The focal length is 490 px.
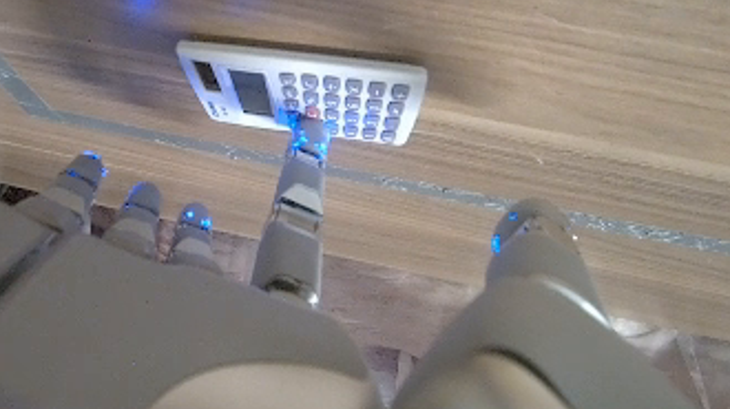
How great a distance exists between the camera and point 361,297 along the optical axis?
513 mm

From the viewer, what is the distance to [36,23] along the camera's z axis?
6.29 inches

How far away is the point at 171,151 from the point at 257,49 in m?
0.148

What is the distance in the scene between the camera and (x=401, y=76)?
160 mm

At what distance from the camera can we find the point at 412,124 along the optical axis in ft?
0.620

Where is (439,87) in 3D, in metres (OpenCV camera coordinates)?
(0.024, -0.038, 0.177)

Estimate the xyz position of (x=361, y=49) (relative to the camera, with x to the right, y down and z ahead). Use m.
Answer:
(-0.002, -0.047, 0.158)

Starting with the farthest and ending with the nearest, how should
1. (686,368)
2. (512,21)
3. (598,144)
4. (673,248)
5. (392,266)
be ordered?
(686,368) > (392,266) > (673,248) > (598,144) > (512,21)

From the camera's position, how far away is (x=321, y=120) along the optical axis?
190 mm

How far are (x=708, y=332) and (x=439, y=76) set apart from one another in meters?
0.510

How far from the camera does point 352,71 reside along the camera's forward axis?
0.159 m

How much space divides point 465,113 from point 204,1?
0.340 feet

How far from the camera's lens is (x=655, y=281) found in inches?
15.80

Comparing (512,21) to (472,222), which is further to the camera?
(472,222)

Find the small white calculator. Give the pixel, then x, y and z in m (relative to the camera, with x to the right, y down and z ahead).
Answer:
(306, 91), at (-0.022, -0.038, 0.173)

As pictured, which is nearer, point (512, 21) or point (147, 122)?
point (512, 21)

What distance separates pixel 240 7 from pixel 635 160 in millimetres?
160

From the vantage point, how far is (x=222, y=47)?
0.156 metres
